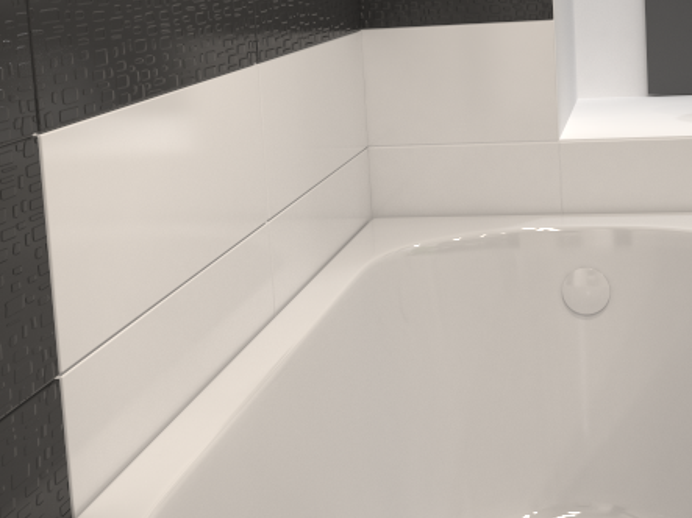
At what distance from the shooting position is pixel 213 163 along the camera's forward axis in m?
2.14

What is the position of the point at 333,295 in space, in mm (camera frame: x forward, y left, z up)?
(2595, 24, -67)

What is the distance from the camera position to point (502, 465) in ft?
10.3

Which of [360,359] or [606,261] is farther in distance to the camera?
[606,261]

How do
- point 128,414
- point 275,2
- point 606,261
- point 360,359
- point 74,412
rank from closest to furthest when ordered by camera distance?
1. point 74,412
2. point 128,414
3. point 275,2
4. point 360,359
5. point 606,261

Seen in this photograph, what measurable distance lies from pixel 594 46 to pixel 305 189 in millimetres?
1560

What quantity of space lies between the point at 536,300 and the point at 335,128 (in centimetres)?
60

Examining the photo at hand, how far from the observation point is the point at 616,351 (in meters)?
3.10

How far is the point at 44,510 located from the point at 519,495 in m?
1.75

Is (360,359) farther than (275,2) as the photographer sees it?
Yes

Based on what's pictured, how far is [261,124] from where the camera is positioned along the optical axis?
7.93 ft

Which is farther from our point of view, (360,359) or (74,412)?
(360,359)

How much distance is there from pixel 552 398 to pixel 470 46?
82cm

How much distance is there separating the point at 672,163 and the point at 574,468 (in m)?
0.72

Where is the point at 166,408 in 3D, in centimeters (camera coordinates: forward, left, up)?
(194, 25, -21)

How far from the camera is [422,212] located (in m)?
3.31

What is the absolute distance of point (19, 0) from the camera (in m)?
1.49

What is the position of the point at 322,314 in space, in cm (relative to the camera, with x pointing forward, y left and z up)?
(248, 4, -10)

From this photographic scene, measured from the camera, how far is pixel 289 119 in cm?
260

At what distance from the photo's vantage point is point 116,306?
1760 mm

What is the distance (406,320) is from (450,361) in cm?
16

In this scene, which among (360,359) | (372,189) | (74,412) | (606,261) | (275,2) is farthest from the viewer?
(372,189)

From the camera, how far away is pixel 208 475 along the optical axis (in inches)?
71.9
